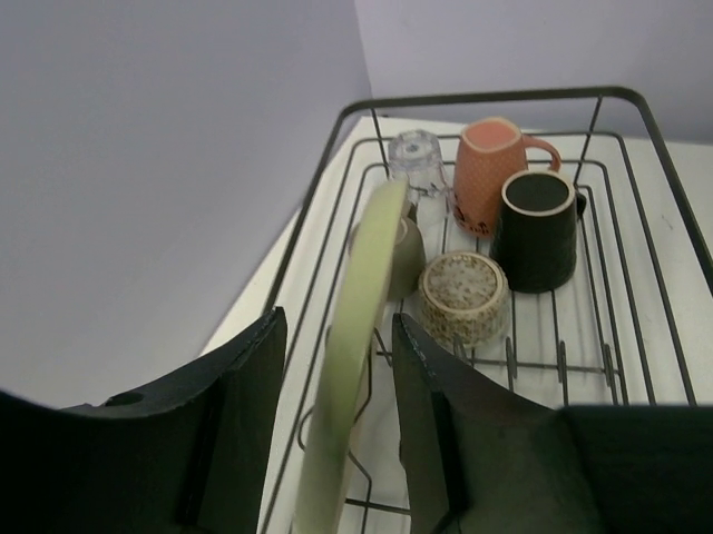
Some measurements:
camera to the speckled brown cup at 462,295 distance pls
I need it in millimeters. approximately 319 millimeters
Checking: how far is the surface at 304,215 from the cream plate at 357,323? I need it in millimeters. approximately 199 millimeters
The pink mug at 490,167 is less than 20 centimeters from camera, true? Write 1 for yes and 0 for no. 0
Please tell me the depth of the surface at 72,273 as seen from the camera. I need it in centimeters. approximately 27.6 centimeters
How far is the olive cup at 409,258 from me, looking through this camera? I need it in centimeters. approximately 34.7 centimeters
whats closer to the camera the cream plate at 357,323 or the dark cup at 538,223 the cream plate
